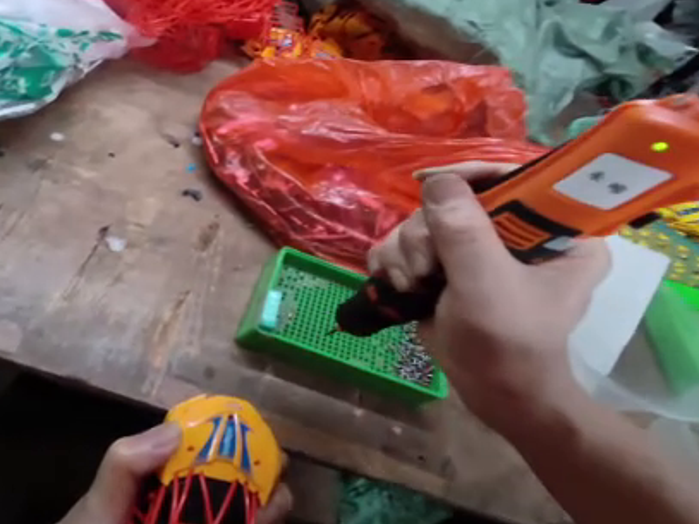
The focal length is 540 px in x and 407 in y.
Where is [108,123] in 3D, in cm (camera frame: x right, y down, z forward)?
(-20.6, -15.5, 42.4)

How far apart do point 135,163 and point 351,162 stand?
18.0cm

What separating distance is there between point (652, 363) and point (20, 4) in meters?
0.669

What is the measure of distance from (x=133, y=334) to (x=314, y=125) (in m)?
0.232

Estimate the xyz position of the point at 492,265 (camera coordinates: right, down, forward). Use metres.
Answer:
(0.051, -0.001, 0.223)

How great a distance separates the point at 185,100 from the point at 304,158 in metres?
0.160

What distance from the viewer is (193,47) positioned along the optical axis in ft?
1.597

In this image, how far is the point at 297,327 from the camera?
1.276 ft

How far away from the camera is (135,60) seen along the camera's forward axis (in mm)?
469

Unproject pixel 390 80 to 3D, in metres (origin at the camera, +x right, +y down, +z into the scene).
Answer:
(0.037, -0.201, 0.442)

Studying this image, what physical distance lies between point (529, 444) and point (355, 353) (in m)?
0.141

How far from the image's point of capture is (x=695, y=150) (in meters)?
0.180

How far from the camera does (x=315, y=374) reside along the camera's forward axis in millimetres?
398

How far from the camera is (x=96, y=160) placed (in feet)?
1.300

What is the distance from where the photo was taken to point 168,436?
0.292m

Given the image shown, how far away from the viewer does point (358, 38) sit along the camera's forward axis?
64.7cm

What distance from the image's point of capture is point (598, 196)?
0.655 ft
